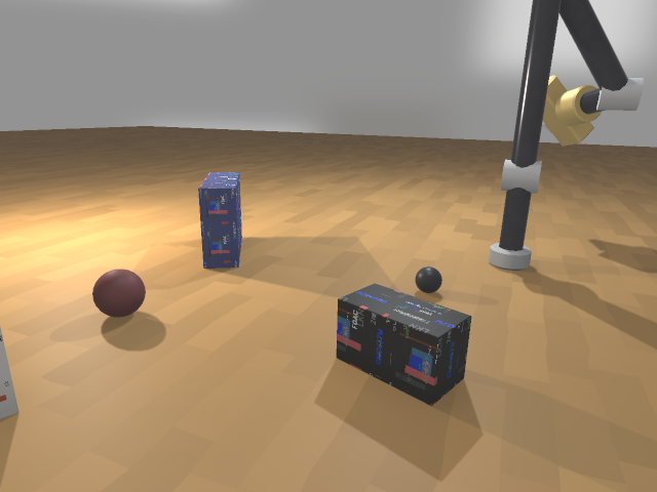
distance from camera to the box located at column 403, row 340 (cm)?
Roughly 45.5 cm.

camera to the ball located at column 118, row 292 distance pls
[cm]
Roughly 59.1 cm.

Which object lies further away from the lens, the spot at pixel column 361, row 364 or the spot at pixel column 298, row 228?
The spot at pixel column 298, row 228.

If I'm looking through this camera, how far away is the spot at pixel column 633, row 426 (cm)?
Roughly 42.5 cm.

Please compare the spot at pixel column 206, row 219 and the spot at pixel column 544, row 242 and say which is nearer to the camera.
The spot at pixel column 206, row 219.

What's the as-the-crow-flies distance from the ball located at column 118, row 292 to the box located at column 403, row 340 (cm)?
Roughly 38.1 cm.

